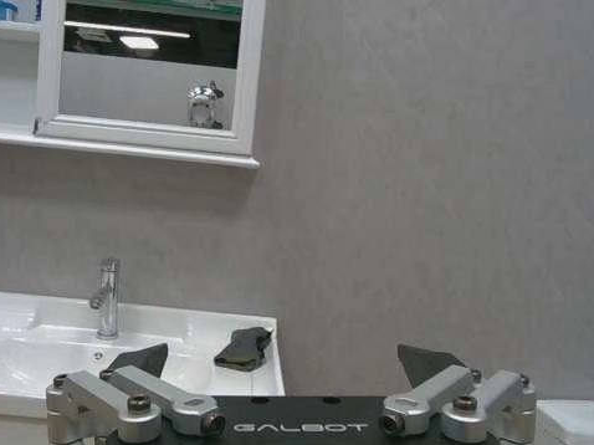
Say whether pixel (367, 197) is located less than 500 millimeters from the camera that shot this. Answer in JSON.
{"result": false}
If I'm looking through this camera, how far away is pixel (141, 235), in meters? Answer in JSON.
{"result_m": 1.115}
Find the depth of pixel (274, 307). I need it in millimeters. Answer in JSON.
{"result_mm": 1142}
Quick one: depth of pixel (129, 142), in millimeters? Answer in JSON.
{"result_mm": 1009}
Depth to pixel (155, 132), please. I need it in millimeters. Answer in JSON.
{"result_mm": 1002}
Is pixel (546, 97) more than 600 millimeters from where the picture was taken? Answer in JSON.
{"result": true}
